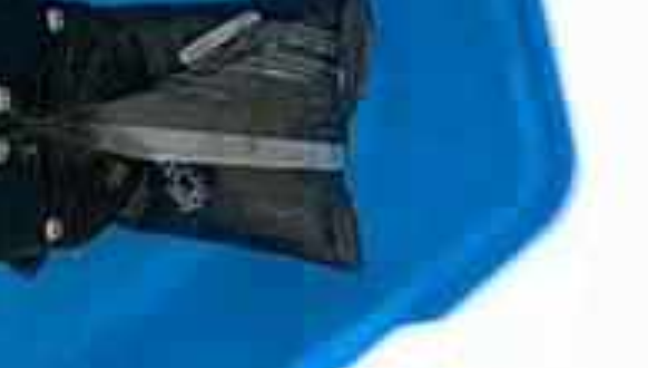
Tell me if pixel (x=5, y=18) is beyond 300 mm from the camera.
Nope.
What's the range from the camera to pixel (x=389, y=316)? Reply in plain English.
I'd estimate 237 mm.
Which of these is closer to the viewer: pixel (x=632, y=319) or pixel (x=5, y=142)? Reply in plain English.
Pixel (x=5, y=142), by the look of it.
